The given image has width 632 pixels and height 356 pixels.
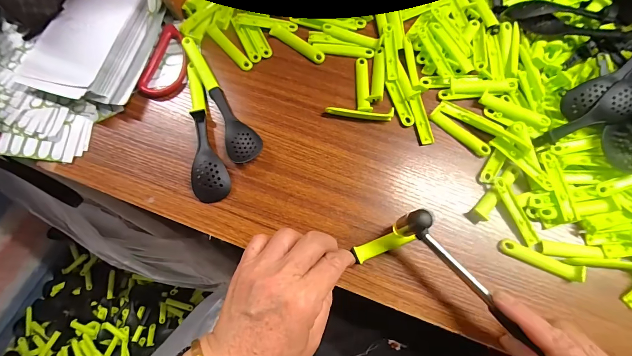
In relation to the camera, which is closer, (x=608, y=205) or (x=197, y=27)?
(x=608, y=205)

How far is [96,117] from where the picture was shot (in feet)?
1.19

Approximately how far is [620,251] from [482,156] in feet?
0.53

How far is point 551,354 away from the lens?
21.9 cm

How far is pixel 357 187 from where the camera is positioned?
33.1 centimetres

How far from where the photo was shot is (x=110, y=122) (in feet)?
1.18

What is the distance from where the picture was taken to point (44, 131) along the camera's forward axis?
35.0 centimetres

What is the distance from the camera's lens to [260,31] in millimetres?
384

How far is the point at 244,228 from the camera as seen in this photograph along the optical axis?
32.0 centimetres

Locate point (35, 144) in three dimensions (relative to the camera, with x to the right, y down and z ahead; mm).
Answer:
(-324, -39, 348)

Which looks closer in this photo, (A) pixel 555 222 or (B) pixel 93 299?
(A) pixel 555 222

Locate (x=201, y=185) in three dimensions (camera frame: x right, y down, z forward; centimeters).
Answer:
(-12.2, 0.8, 32.3)

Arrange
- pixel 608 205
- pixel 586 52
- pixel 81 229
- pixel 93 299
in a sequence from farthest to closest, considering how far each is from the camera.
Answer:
pixel 93 299, pixel 81 229, pixel 586 52, pixel 608 205

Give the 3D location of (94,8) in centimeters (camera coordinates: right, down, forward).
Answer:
(-27.5, -21.1, 37.4)

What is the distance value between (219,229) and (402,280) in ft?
0.65

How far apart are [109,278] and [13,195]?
1.383 feet

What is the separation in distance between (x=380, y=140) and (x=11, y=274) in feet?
3.30

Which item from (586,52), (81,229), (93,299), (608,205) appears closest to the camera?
(608,205)

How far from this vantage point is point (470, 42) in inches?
14.62

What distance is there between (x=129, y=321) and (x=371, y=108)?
84.9 cm

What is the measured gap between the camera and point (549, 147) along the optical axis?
32.8 cm

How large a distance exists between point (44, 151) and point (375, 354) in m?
0.44

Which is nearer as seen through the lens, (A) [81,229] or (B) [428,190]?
(B) [428,190]
